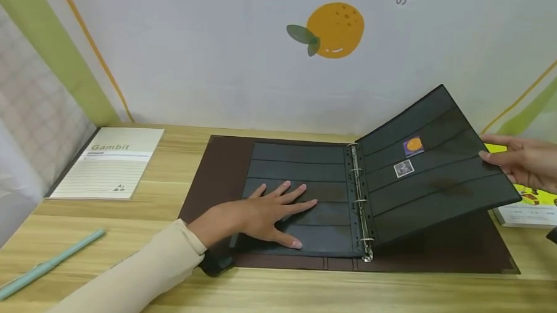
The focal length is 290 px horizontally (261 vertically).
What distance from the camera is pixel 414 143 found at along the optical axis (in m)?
0.502

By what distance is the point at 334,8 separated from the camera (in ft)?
1.443

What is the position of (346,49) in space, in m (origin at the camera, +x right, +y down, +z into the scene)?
(0.118, -0.206, 0.487)

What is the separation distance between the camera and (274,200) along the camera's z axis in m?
0.496

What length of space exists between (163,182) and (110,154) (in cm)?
14.3

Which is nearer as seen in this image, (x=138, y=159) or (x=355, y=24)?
(x=355, y=24)

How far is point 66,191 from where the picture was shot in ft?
1.799

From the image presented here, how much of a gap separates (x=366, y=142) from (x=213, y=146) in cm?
33.2

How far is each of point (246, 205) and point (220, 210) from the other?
0.042m

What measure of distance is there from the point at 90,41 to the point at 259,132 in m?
0.351

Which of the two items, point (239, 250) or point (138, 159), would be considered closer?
point (239, 250)

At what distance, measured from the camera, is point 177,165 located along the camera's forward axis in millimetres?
603

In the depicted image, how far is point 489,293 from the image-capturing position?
1.342ft

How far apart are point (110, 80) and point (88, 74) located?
46mm

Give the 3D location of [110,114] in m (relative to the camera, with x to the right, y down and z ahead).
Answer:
(-0.362, -0.102, 0.665)

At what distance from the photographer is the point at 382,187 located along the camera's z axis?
0.487 metres

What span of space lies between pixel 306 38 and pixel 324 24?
0.122 feet

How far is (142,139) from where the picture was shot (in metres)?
0.650

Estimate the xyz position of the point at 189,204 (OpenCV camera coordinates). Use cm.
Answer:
(-15.7, 9.5, 53.4)

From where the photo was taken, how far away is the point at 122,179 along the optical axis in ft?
1.876
